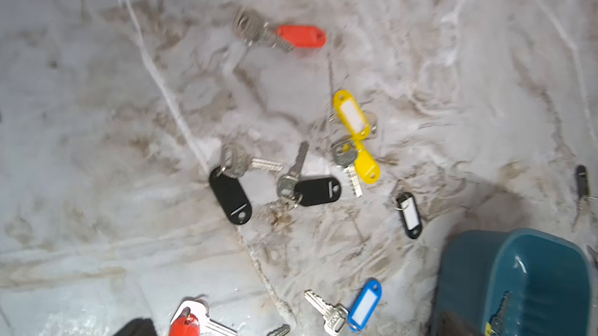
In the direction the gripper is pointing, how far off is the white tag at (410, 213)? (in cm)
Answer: ~18.6cm
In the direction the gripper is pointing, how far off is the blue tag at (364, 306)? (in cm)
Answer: ~13.0cm
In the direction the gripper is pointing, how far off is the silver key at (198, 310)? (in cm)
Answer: ~9.4cm
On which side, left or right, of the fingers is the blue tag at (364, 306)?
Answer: right
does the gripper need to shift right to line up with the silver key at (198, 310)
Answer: nope
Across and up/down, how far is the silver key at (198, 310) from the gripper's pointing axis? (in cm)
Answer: left by 7.6cm, down by 10.8cm
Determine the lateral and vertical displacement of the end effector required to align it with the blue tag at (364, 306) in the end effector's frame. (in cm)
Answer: right by 6.3cm, down by 14.9cm
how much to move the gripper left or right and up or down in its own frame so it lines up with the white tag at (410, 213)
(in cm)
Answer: right by 11.6cm, down by 9.0cm
